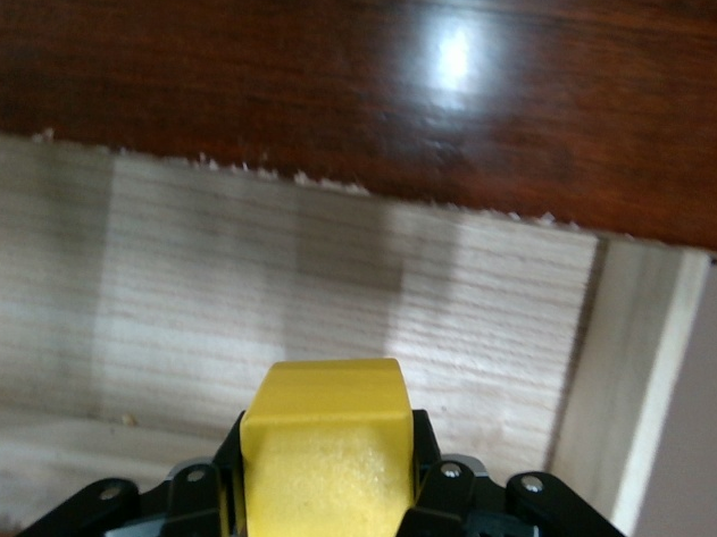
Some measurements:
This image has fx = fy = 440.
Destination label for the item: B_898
(1) distance from camera to the point at [594, 500]?
Solution: The camera sees the point at [594, 500] at a depth of 17.7 cm.
(2) Who's farther from the camera here, the point at [166, 402] or the point at [249, 170]?
Solution: From the camera's viewpoint, the farther of the point at [166, 402] and the point at [249, 170] is the point at [166, 402].
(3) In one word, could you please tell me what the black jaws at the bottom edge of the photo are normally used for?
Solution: Gripping
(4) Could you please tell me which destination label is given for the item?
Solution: The destination label given for the item is B_898.
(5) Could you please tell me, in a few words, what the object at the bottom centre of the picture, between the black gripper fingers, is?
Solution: A yellow block
(6) I'd like the distance from the camera to the point at [83, 300].
Solution: The distance between the lens and the point at [83, 300] is 21.1 cm.
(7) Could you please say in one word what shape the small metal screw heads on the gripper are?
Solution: Round
(8) Report the depth value at the drawer floor at [281, 280].
Solution: In this image, the depth of the drawer floor at [281, 280] is roughly 20.9 cm.
